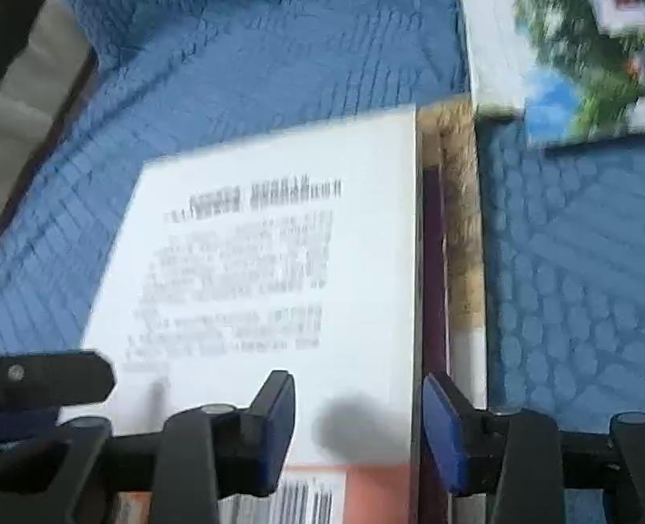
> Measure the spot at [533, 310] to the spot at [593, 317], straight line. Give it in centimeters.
2.3cm
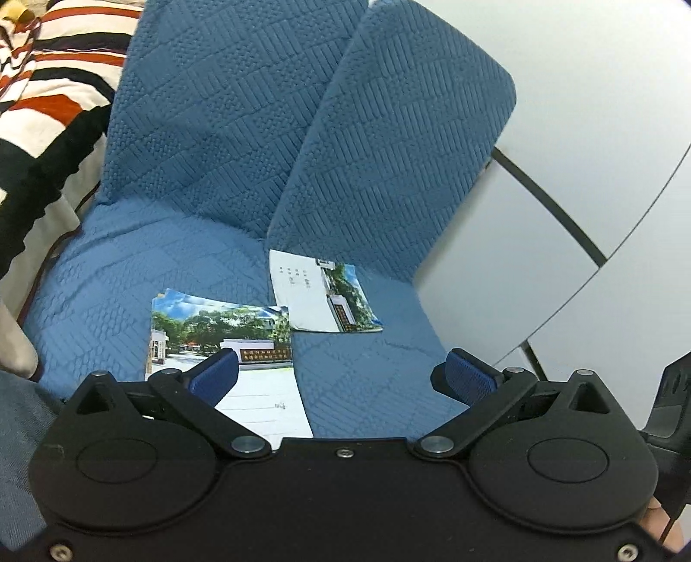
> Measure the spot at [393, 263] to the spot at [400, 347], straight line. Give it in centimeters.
21.3cm
